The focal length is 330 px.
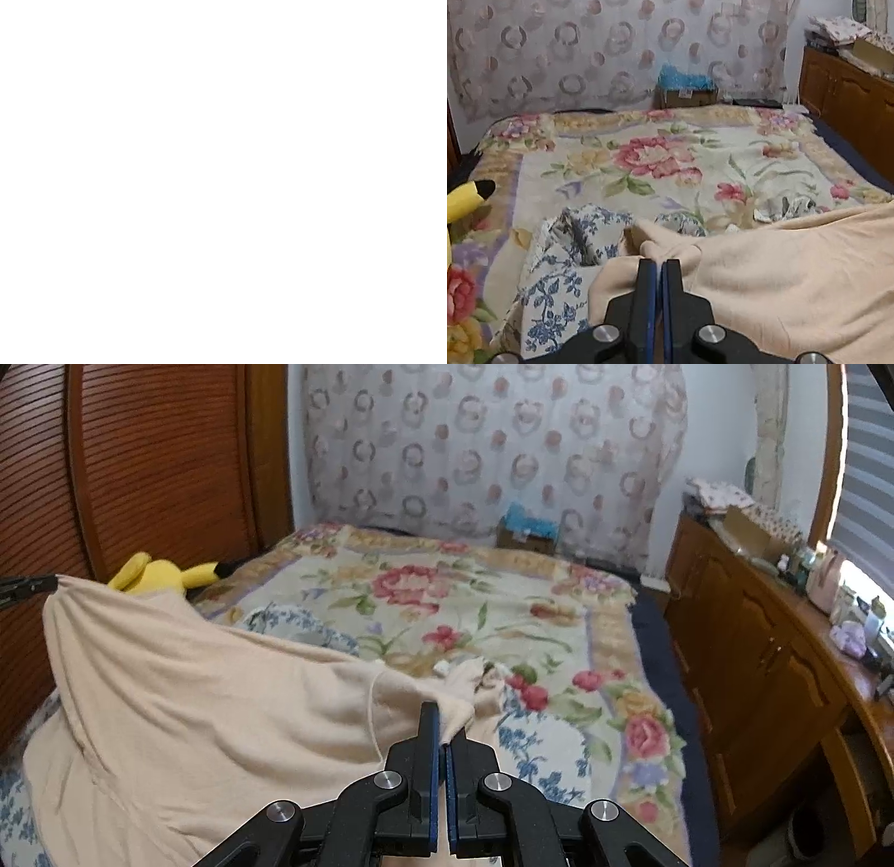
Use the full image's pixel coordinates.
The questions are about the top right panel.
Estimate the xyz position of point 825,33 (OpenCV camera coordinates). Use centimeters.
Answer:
(99.4, -93.9, 176.1)

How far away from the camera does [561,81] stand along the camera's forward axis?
1.81 meters

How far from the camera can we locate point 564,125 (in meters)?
1.19

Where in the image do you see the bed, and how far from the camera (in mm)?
(664, 159), 1050 mm

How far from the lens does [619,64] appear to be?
6.061 ft

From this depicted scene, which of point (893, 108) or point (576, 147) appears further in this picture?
point (893, 108)

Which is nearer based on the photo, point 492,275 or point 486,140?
point 492,275

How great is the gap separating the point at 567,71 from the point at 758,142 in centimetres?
121.8

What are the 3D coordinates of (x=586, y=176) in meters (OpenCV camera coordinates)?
(-0.248, -0.018, 0.953)

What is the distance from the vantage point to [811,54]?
198.9cm

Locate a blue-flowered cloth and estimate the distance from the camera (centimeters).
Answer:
(552,287), 29.6 centimeters

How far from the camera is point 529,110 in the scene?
6.071ft

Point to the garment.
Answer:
(850, 271)

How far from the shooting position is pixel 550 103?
186.4cm

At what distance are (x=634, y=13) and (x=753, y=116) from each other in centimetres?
94.3

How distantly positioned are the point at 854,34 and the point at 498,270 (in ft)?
6.98

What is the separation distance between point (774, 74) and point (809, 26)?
1.458ft

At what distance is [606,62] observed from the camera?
181.8 cm

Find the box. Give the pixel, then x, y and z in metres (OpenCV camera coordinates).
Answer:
(685, 96), at (0.088, -0.484, 1.802)

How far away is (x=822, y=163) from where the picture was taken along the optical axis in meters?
1.08

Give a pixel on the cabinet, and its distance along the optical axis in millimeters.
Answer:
[893, 117], 1376 millimeters

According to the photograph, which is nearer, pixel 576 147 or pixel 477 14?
pixel 576 147
